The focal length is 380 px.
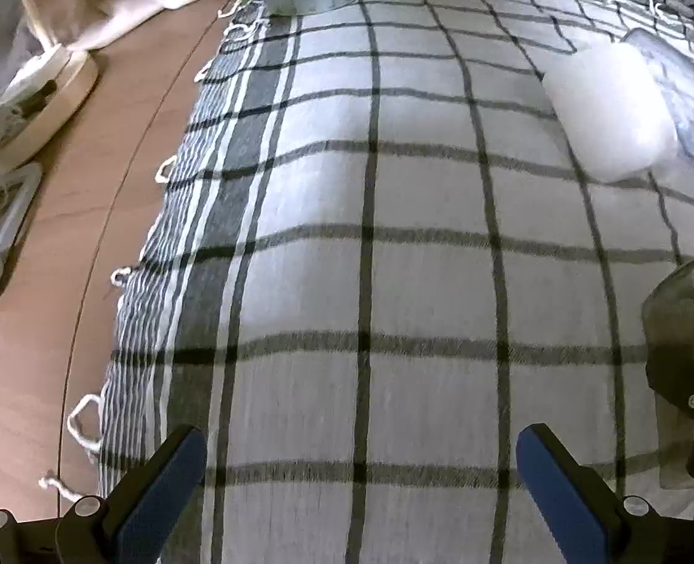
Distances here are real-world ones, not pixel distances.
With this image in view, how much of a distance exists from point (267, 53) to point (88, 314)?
22.9 cm

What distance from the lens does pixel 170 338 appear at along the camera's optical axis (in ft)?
0.55

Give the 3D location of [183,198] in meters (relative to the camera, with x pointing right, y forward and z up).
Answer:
(-0.094, 0.200, 0.049)

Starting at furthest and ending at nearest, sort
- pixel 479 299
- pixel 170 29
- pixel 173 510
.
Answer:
pixel 170 29 → pixel 479 299 → pixel 173 510

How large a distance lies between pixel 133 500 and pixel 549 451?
0.10m

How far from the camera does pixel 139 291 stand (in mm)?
181

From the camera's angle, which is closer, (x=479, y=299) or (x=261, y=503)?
(x=261, y=503)

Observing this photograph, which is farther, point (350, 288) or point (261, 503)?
point (350, 288)

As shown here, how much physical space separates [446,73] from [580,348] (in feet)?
0.64

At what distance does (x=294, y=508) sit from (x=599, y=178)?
0.22m

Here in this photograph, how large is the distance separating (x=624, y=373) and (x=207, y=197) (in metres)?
0.23

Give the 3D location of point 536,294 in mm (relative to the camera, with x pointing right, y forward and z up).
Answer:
(86, 157, -4)

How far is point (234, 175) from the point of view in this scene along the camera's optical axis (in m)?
0.20

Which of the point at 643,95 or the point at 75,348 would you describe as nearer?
the point at 643,95

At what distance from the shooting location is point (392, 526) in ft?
0.41

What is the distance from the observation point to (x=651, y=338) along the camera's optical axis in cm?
13.5

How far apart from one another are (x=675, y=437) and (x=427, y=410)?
0.422 feet

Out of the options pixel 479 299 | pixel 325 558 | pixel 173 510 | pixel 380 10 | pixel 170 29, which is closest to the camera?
pixel 173 510

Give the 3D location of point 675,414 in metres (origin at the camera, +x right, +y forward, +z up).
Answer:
(0.158, 0.123, -0.059)

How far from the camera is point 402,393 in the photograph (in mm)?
146

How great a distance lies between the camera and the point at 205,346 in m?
0.16

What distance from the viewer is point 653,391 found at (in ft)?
0.42

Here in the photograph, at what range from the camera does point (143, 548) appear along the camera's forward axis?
0.06m
